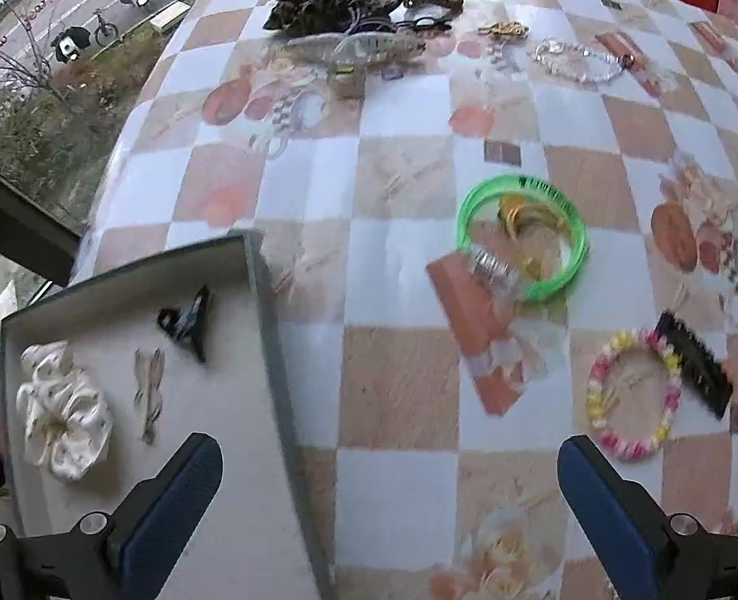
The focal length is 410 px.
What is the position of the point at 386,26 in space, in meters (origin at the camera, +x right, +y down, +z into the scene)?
(0.012, -0.236, 0.293)

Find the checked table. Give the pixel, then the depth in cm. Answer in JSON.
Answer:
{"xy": [398, 180], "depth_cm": 25.2}

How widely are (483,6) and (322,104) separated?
0.21 m

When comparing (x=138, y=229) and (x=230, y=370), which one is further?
(x=138, y=229)

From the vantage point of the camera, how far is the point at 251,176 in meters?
0.26

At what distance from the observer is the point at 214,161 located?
26.9cm

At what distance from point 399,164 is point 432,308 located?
0.327 ft

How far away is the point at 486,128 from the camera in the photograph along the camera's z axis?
0.856 feet

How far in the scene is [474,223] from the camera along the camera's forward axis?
238 millimetres

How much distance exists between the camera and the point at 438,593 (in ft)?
0.58

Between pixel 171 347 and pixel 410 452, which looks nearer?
pixel 410 452

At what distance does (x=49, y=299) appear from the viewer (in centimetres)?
20.8

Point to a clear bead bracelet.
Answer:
(580,59)

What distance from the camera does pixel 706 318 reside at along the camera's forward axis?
0.20 metres

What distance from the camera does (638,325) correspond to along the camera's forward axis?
0.21 m

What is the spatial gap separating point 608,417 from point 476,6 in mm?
375

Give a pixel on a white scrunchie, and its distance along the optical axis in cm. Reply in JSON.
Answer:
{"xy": [62, 411], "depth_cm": 19.0}

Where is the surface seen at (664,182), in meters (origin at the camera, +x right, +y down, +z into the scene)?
(0.219, -0.092, 0.237)

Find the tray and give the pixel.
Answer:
(267,293)

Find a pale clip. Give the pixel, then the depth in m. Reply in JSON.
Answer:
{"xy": [149, 391], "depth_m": 0.216}

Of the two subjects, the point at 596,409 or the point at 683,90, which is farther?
the point at 683,90

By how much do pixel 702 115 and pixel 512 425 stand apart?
344mm
